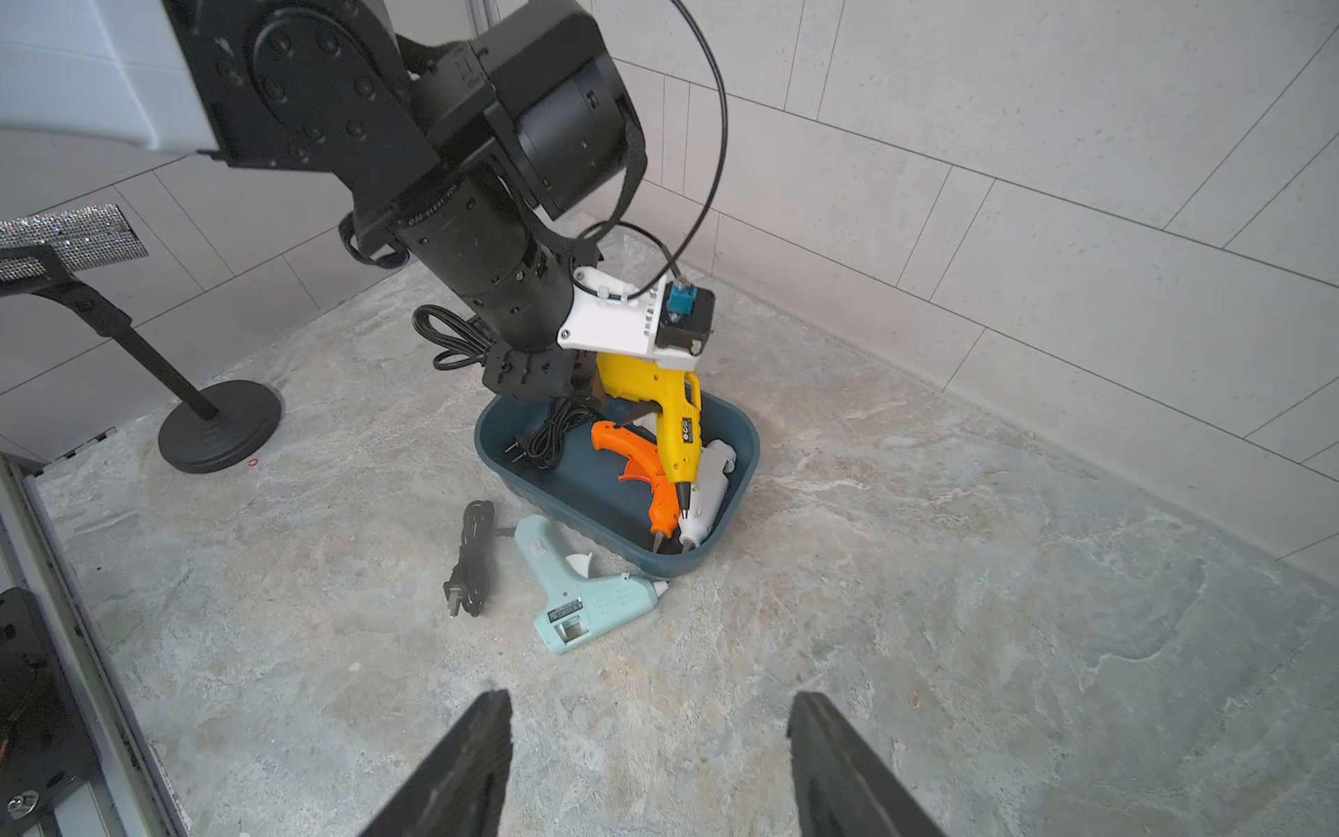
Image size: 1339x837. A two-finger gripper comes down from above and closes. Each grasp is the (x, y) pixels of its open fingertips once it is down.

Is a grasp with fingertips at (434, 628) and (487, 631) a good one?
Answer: No

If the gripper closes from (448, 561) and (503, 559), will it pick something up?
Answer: Yes

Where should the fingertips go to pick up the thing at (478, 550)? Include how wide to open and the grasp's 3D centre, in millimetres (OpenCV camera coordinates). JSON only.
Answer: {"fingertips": [[451, 560], [501, 559]], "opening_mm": 45, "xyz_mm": [-158, 99, 429]}

